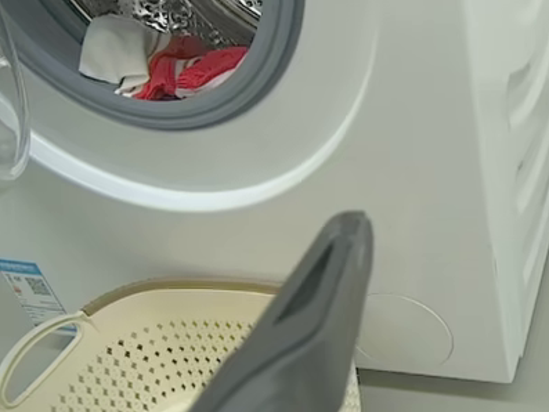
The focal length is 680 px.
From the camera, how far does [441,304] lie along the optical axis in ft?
2.00

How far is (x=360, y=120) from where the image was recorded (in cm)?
53.1

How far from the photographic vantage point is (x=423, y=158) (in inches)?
20.69

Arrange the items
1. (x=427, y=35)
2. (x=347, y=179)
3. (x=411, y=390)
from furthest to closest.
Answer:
(x=411, y=390), (x=347, y=179), (x=427, y=35)

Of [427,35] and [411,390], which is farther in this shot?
[411,390]

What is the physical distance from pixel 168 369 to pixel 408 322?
25.7 cm

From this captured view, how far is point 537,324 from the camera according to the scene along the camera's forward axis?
73.0cm

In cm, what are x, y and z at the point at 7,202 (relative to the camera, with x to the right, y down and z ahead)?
(-25.1, -0.2, 76.8)

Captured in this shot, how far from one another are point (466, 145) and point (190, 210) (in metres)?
0.27

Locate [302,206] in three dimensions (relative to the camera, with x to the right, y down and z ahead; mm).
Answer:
(24, 1, 606)

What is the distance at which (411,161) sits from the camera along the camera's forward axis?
0.53 m

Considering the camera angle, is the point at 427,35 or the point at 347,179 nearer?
the point at 427,35

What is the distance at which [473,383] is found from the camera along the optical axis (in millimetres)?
684

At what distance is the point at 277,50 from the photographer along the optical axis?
549 millimetres

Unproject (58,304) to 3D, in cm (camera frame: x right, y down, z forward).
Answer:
(-22.7, 10.9, 84.2)

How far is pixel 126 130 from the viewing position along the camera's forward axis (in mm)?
672

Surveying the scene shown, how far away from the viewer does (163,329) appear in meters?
0.73

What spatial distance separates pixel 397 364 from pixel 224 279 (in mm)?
188

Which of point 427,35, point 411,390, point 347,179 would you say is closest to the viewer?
point 427,35

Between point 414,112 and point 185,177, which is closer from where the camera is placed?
point 414,112

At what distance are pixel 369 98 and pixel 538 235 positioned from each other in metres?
0.33

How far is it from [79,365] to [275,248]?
20.7cm

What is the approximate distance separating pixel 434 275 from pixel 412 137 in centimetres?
14.0
